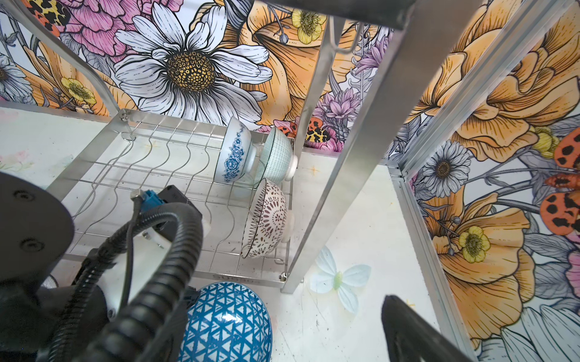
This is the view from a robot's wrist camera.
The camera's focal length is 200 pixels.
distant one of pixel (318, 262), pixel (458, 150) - pixel (458, 150)
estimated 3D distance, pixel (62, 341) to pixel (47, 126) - 57.3 centimeters
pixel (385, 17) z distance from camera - 6.4 centimeters
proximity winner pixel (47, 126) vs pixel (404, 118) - pixel (404, 118)
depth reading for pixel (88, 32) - 38.4 centimeters
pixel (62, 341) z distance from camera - 11.5 centimeters
